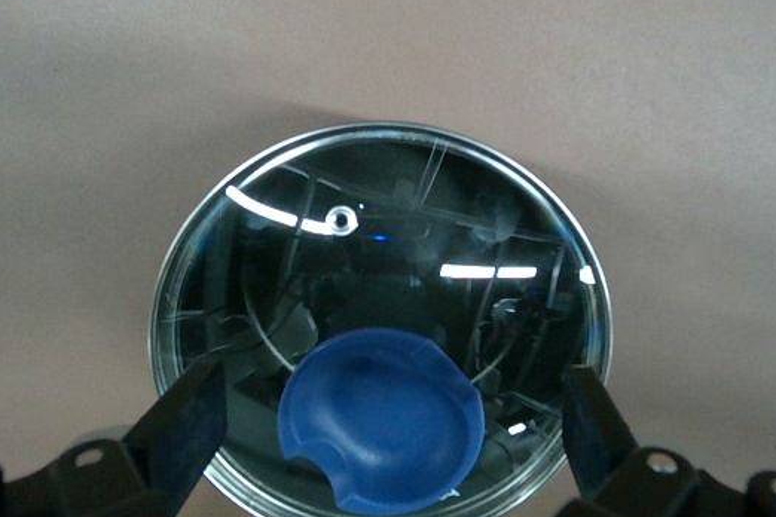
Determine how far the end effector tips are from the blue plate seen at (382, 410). From the fingertips, the distance to the blue plate comes to 8 millimeters.
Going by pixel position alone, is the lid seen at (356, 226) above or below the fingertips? The lid seen at (356, 226) appears above the fingertips in the frame.
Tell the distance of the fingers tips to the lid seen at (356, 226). The distance from the fingertips to the lid seen at (356, 226) is 86 millimeters.
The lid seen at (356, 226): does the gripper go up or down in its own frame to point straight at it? For pointing at the lid seen at (356, 226), the required vertical shift in the gripper's frame is up.
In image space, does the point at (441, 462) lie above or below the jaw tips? In the image, the point at (441, 462) is below the jaw tips.
